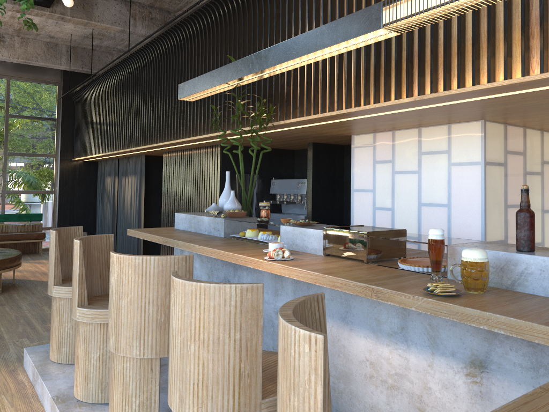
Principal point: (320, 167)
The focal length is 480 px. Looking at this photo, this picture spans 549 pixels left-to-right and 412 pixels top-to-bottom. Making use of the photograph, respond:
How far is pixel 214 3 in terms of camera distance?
17.3ft

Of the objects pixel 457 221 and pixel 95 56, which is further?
pixel 95 56

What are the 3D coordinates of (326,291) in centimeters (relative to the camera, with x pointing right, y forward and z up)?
(4, 282, -73)

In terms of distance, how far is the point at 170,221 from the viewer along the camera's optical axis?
7554mm

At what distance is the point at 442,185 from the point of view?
4.17m

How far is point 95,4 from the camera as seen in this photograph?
291 inches

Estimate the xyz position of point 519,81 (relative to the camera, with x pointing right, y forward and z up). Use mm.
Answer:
(1058, 2529, 457)

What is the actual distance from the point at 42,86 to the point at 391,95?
9963 millimetres

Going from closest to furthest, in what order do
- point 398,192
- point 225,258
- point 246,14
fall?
point 225,258 → point 398,192 → point 246,14

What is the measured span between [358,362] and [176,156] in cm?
560

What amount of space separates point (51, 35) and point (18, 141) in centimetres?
249

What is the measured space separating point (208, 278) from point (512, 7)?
10.0 ft

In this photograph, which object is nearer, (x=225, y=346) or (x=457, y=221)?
(x=225, y=346)

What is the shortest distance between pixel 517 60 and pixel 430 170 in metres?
1.75

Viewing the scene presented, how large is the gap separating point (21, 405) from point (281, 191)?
380 centimetres

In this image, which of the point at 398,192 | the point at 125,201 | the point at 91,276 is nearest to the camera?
the point at 91,276

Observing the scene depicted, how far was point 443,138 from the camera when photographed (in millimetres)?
4183

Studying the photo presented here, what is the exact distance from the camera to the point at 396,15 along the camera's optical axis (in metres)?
2.47

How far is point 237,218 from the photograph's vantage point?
387 cm

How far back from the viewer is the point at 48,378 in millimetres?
3224

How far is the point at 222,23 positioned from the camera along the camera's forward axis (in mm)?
5342

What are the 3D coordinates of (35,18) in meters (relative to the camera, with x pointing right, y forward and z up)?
(-5.12, 8.55, 2.68)

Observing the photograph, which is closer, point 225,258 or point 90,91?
point 225,258
